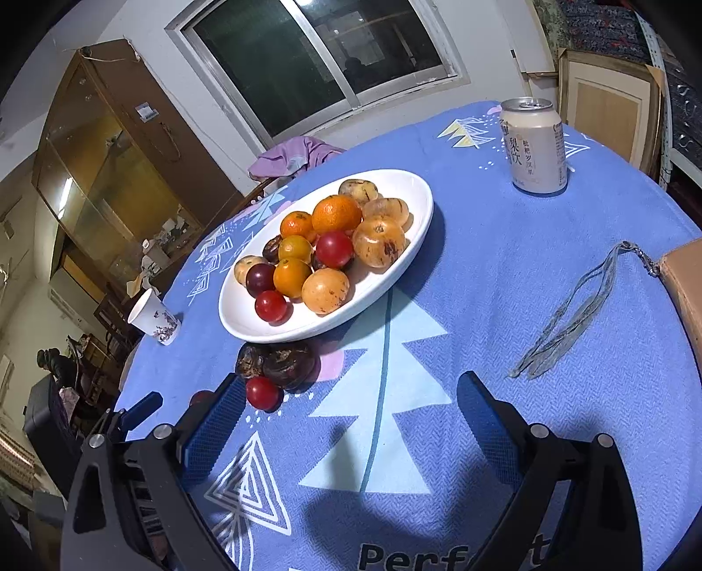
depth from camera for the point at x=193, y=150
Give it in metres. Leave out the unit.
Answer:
1.090
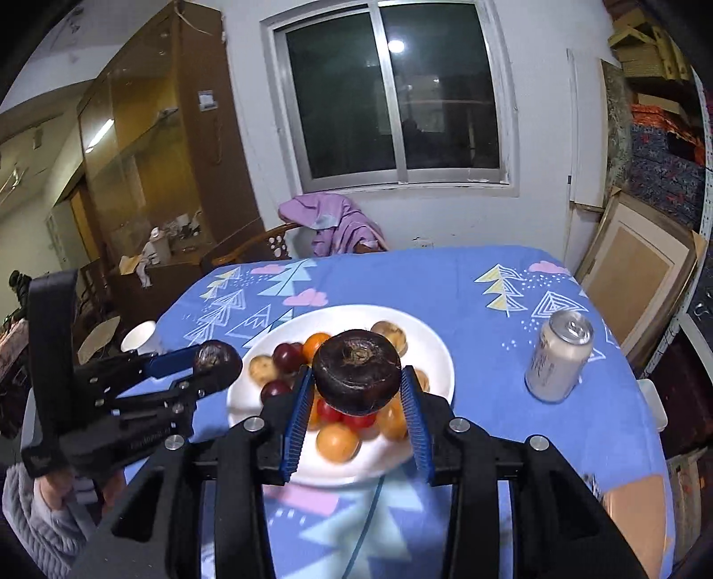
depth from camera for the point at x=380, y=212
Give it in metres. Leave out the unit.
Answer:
1.339
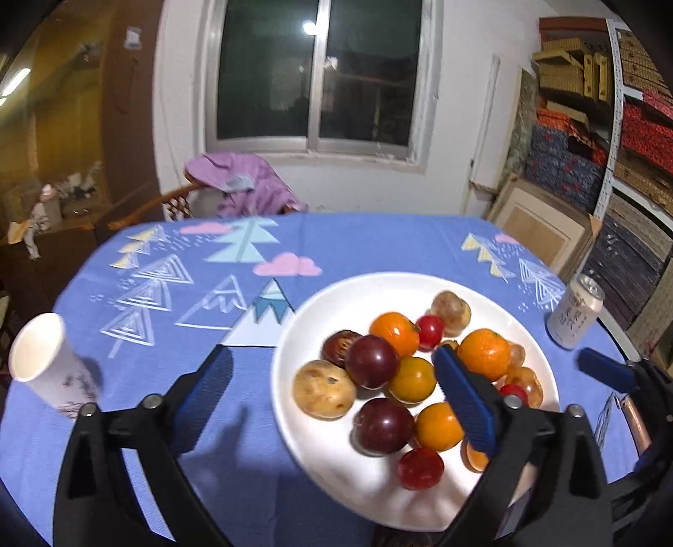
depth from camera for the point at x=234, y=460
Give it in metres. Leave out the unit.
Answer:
0.140
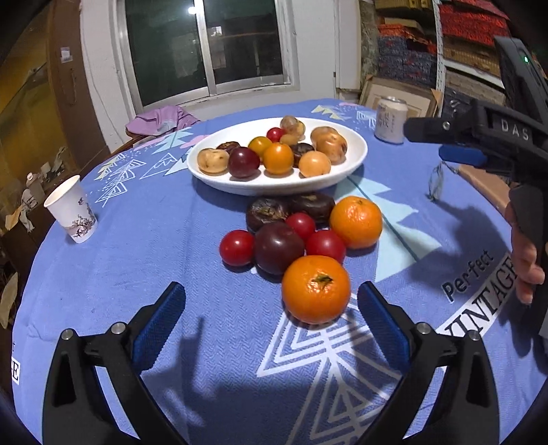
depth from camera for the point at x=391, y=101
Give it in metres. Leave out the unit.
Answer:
0.291
